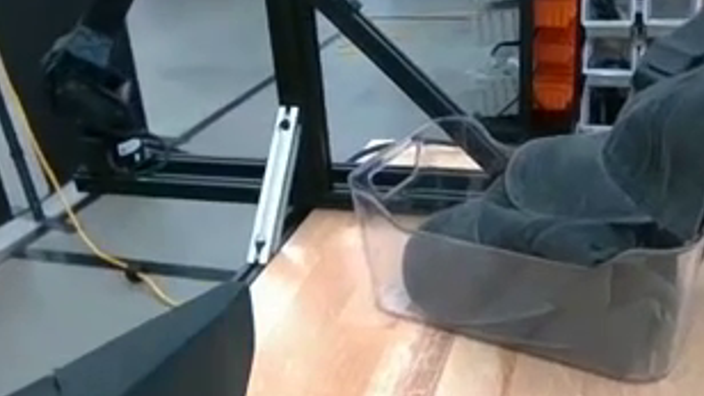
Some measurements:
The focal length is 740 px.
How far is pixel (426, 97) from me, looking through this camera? 68.4 centimeters
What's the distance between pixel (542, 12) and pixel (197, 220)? 147.6 centimeters
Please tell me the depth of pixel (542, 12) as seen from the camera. 255.7 centimeters
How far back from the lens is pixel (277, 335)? 57.1 centimeters
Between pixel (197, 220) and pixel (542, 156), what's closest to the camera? pixel (542, 156)
